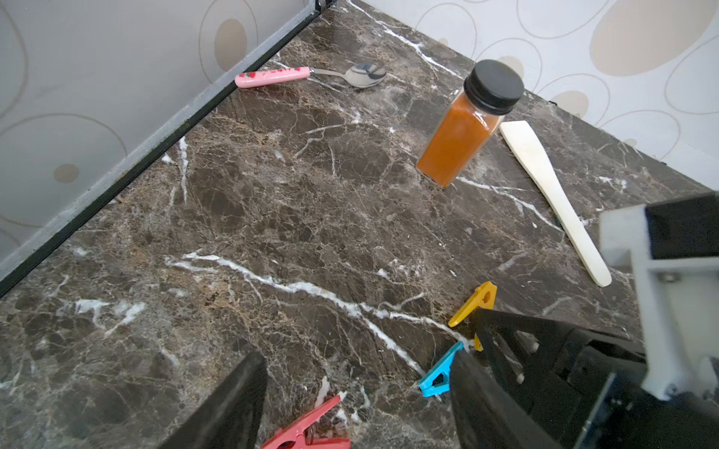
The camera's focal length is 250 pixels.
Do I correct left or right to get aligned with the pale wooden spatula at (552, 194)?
Right
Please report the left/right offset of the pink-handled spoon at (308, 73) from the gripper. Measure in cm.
5.5 cm left
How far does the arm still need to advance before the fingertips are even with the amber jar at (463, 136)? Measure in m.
Roughly 0.164 m
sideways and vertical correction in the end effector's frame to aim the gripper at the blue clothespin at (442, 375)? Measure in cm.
6.8 cm right / 10.2 cm down
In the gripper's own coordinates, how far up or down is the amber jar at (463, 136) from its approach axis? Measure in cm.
5.3 cm up
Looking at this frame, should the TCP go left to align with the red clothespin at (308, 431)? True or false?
True
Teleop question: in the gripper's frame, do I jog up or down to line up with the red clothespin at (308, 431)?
Down
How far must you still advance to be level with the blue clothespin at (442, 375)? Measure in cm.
Roughly 6.4 cm
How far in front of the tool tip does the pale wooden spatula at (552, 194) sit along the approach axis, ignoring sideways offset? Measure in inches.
Roughly 8.6 in
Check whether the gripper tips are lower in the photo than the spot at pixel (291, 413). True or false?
False
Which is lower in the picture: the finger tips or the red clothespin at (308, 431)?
The red clothespin at (308, 431)
